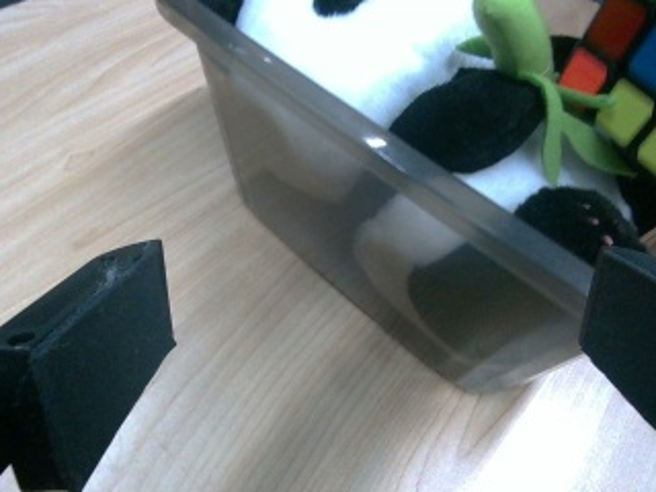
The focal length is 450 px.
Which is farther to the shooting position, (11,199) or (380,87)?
(11,199)

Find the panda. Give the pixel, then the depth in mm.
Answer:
(392,52), 165 mm

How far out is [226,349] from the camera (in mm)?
225

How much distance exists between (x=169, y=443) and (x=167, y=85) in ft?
0.83

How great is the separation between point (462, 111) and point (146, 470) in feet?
0.64

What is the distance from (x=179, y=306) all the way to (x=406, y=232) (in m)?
0.14

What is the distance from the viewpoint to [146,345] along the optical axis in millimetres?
86

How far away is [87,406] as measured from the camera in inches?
2.73

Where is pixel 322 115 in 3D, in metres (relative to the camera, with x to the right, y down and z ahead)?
(-0.001, -0.040, 0.136)

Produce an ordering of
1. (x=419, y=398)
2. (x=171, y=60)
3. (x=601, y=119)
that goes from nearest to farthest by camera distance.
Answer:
1. (x=601, y=119)
2. (x=419, y=398)
3. (x=171, y=60)

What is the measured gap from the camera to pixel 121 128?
0.30 meters

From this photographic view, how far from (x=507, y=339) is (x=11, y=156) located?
12.13 inches

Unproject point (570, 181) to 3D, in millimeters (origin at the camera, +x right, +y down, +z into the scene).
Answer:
(89, -24, 161)

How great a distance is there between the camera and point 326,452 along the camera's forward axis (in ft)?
0.66

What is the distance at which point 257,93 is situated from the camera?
172 millimetres

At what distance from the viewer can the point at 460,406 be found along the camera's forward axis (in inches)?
8.56

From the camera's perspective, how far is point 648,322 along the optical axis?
0.07 metres

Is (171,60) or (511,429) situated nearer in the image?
(511,429)
